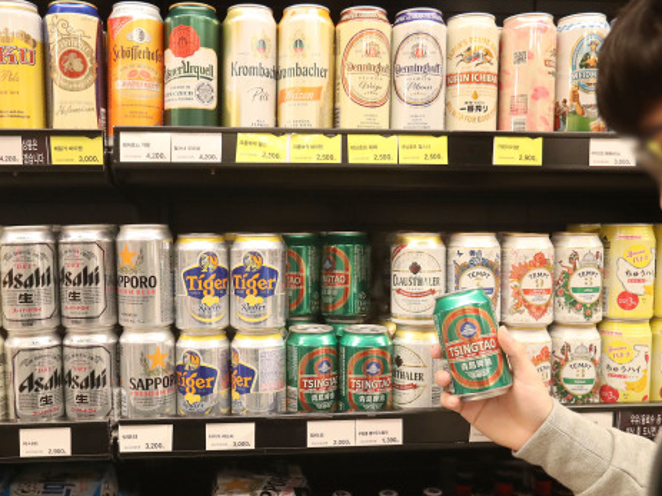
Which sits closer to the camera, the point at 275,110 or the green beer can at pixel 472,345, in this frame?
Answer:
The green beer can at pixel 472,345.
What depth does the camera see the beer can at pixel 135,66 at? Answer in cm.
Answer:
Approx. 96.1cm.
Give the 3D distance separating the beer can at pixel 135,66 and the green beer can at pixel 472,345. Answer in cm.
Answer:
Approx. 55.4cm.
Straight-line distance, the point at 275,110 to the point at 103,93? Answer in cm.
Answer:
Approx. 22.9cm.
